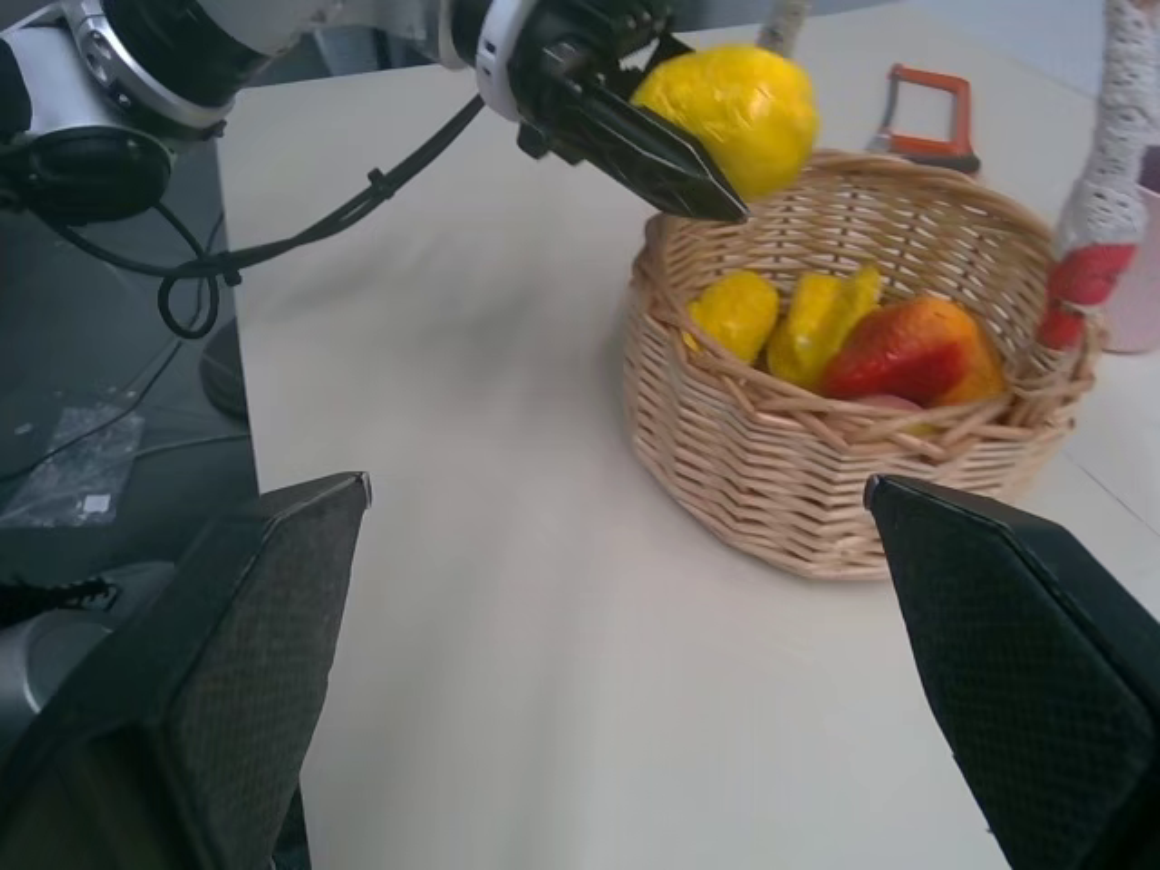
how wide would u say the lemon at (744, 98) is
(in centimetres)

Approximately 3.6 cm.

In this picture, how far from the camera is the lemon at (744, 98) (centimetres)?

Somewhere near 21.6 cm.

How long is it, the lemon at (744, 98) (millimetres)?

Probably 52 mm.

